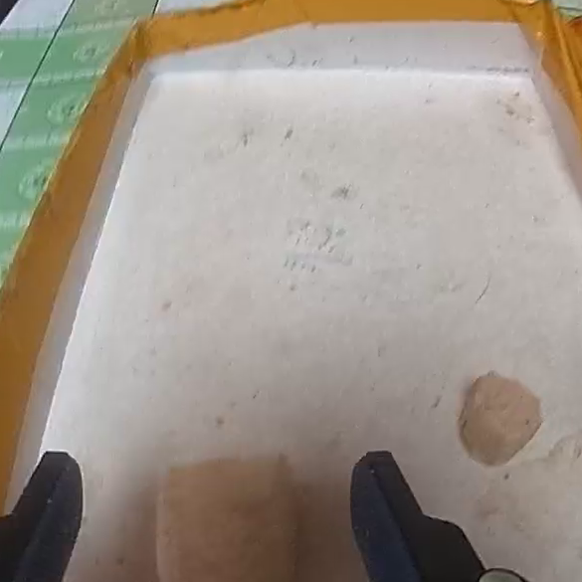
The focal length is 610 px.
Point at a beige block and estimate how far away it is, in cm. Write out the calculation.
Location: (224, 534)
Opposite edges: (155, 538), (298, 532)
Apparent span = √((298 - 155)² + (538 - 532)²) = 143 px
Real span ≈ 3.1 cm
Depth = focal length × real span / apparent span = 610 × 3.1 / 143 = 13.2 cm
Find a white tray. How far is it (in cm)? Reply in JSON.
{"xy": [64, 260], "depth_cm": 19.5}
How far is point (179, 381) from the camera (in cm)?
18.2
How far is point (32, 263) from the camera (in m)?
0.175
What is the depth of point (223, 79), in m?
0.264
